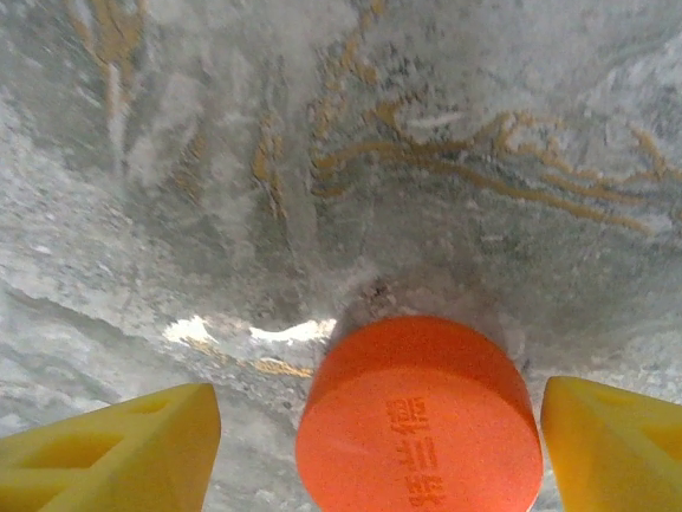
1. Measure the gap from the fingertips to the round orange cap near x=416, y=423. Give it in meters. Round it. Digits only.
0.01
